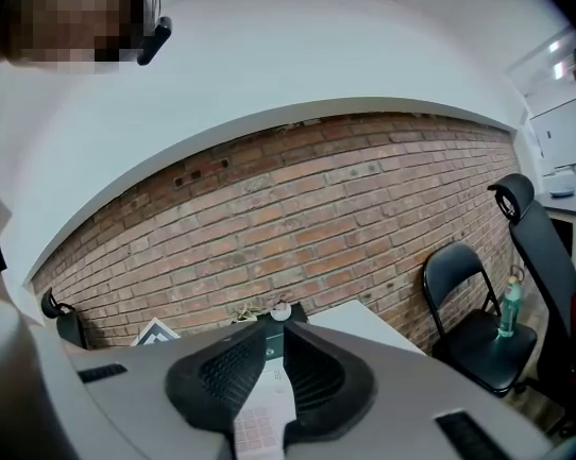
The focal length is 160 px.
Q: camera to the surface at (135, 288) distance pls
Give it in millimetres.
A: ~500 mm.
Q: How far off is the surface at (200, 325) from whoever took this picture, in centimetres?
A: ~51.3 cm.
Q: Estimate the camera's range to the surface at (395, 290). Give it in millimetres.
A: ~570 mm.
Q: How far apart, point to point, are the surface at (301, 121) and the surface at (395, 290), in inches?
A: ~30.5 in.
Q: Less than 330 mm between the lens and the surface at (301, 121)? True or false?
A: False.
